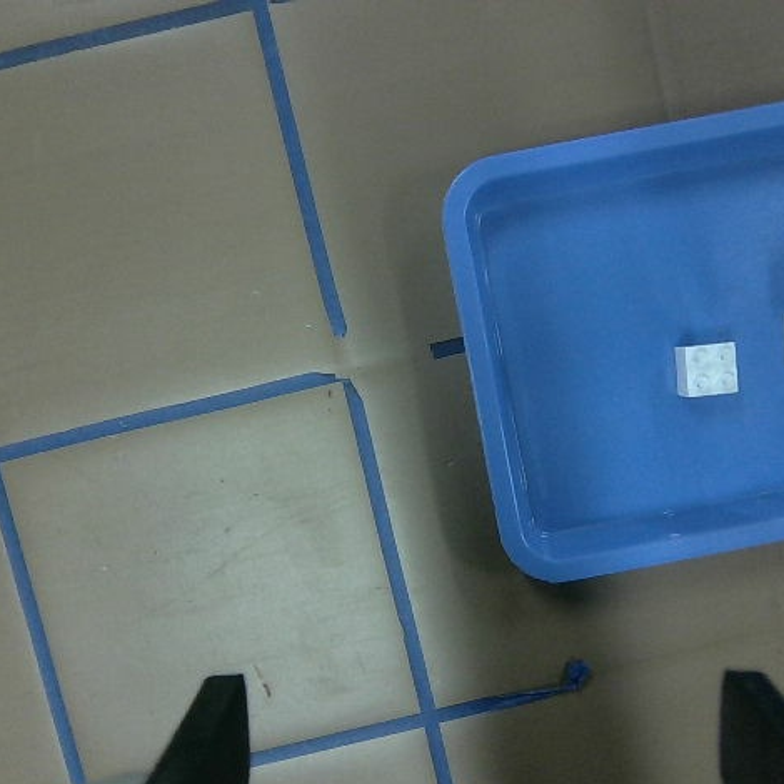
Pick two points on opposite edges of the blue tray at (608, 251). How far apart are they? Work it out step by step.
Physical span ≈ 26.3 cm
Opposite edges: (693, 121), (770, 541)
Apparent span = √((770 - 693)² + (541 - 121)²) = 427 px
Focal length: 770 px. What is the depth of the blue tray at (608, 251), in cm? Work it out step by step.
Distance from the camera = focal length × physical span / apparent span = 770 × 26.3 / 427 = 47.4 cm
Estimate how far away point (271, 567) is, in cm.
51.1
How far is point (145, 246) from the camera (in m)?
0.494
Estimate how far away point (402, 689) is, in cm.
51.8
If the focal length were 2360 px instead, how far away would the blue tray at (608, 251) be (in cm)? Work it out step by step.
Distance from the camera = focal length × physical span / apparent span = 2360 × 26.3 / 427 = 145.4 cm
